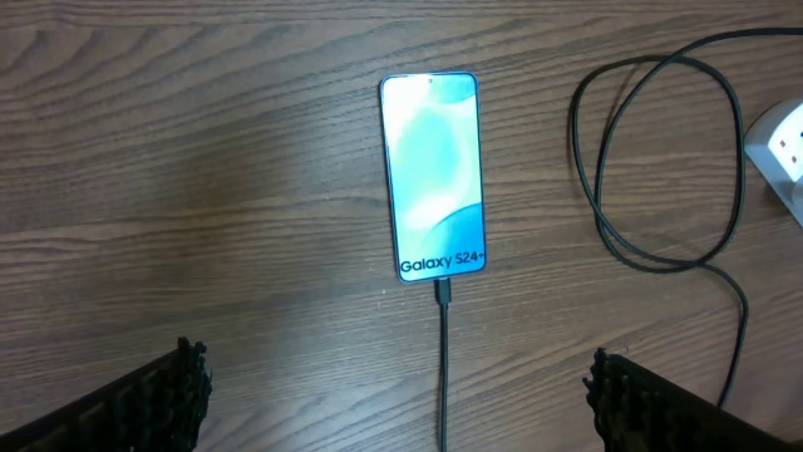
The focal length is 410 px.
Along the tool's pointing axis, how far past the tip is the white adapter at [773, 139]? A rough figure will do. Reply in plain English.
The forward offset of the white adapter at [773, 139] from the gripper's fingertips along the tool axis is 29 cm.
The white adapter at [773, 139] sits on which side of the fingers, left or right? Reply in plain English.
To center on the white adapter at [773, 139], the arm must translate right.
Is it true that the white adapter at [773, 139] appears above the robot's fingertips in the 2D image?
Yes.
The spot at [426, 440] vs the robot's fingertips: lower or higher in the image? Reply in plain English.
In the image, the spot at [426, 440] appears lower than the robot's fingertips.
